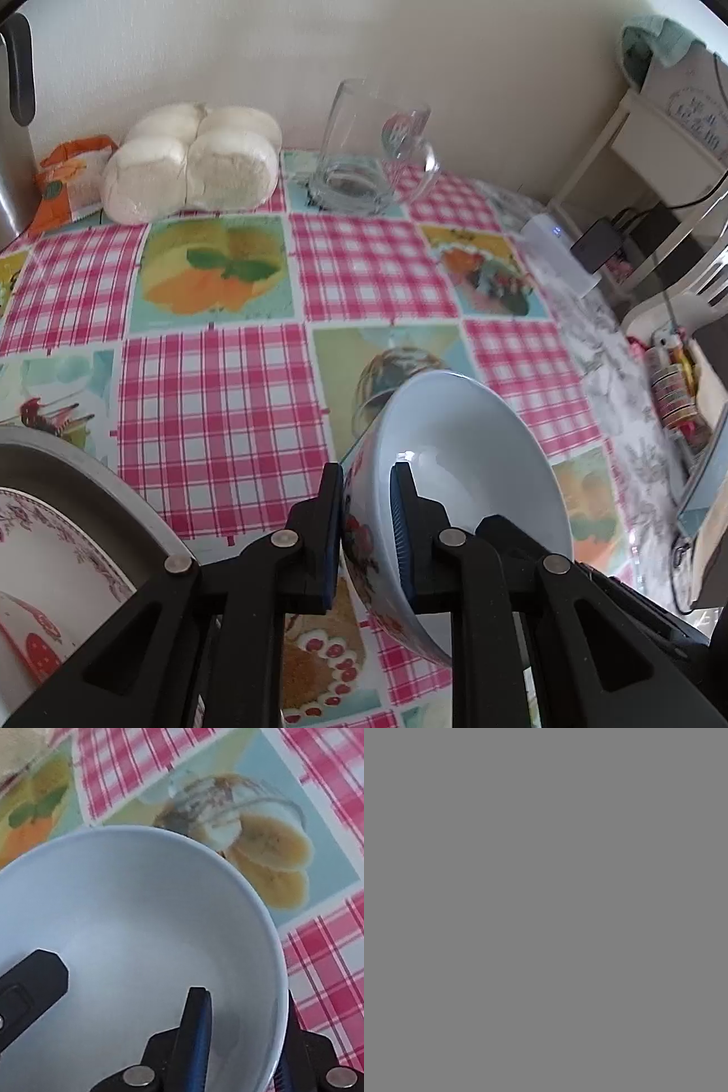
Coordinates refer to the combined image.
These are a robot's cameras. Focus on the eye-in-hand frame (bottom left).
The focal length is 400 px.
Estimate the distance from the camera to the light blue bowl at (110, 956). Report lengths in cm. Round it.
15 cm
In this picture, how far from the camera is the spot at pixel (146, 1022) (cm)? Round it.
14 cm
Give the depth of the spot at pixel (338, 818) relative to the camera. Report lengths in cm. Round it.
16 cm
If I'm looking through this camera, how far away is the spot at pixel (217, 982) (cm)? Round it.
13 cm
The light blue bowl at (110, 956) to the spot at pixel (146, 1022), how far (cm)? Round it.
3 cm
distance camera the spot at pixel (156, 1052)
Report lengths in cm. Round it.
9 cm
